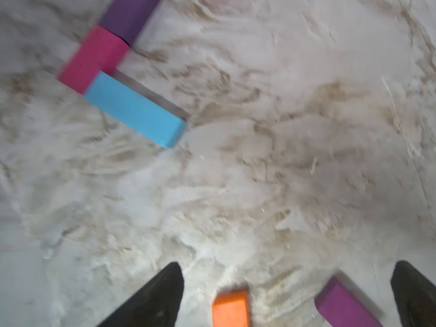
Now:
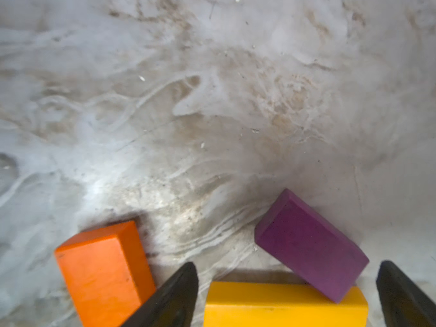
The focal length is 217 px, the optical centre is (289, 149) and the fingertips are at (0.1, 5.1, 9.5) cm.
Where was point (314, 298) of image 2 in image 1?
out of view
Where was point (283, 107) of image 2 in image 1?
[332, 227]
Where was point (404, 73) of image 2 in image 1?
[398, 209]
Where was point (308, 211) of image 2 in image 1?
[348, 291]
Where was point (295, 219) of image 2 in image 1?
[341, 295]
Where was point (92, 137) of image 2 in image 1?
[234, 239]
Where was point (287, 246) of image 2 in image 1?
[335, 314]
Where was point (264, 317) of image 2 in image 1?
out of view
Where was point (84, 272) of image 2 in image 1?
[224, 321]
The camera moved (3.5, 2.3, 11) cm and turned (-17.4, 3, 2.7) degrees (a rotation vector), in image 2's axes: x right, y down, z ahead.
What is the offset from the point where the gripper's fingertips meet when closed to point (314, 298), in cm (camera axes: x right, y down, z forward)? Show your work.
In image 1: out of view, so can't triangulate
Estimated depth: about 12.3 cm
Right of the camera: about 1.4 cm
Down from the camera: about 7.9 cm
From the fingertips = (right, down, depth) - fingertips = (1.4, 7.9, 12.3) - (0.1, 5.1, 9.5) = (1.3, 2.8, 2.8) cm
Between the fingers? no
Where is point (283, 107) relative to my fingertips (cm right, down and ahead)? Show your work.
In image 1: (332, 227)
Lens distortion: small, but non-square pixels can throw off triangulation
Estimated depth: about 11.5 cm
Right of the camera = (x - centre x) * depth / focal length = (283 - 289) * 11.5 / 217 = -0.3 cm
Down from the camera = (y - centre y) * depth / focal length = (107 - 149) * 11.5 / 217 = -2.2 cm
From the fingertips = (right, down, depth) - fingertips = (-0.3, -2.2, 11.5) - (0.1, 5.1, 9.5) = (-0.4, -7.3, 2.0) cm
Between the fingers? no
